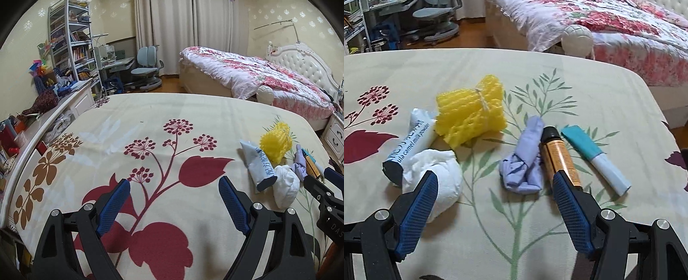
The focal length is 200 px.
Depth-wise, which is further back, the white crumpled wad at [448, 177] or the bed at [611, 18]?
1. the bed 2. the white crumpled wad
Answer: 1. the bed
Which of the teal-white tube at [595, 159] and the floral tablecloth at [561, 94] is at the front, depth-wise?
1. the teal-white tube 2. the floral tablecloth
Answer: 1. the teal-white tube
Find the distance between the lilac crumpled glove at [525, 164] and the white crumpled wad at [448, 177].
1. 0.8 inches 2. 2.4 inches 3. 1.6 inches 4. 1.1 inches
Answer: 2. 2.4 inches
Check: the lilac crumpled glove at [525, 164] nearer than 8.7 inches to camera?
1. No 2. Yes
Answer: 2. Yes
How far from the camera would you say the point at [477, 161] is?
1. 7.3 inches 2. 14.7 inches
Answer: 1. 7.3 inches
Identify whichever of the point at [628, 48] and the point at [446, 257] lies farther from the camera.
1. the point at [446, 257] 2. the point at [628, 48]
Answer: 2. the point at [628, 48]
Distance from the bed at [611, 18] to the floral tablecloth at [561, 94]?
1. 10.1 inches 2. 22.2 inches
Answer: 2. 22.2 inches
